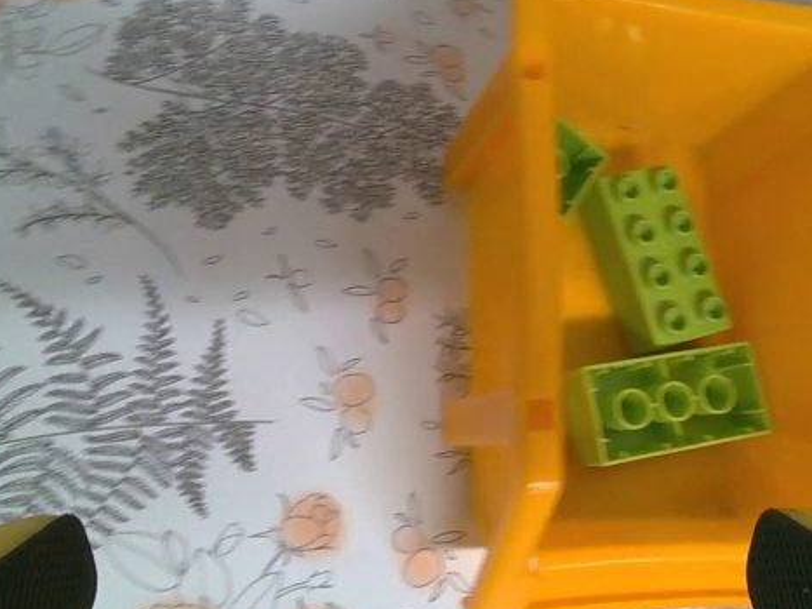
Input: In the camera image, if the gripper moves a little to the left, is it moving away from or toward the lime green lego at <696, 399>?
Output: away from
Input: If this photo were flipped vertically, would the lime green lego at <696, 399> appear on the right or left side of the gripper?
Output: right
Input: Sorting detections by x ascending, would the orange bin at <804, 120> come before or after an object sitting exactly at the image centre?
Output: after
